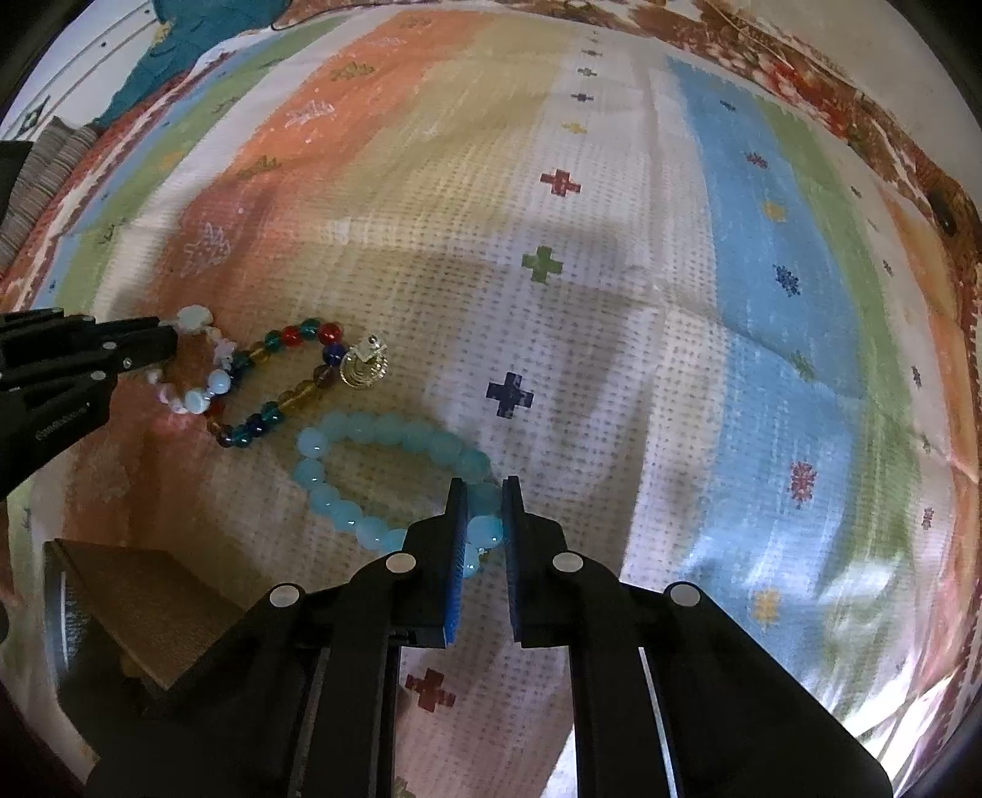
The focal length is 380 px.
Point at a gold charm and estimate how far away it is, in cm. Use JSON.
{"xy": [366, 364], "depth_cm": 13.9}
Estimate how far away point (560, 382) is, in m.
0.136
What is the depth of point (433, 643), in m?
0.065
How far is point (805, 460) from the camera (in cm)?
13.0
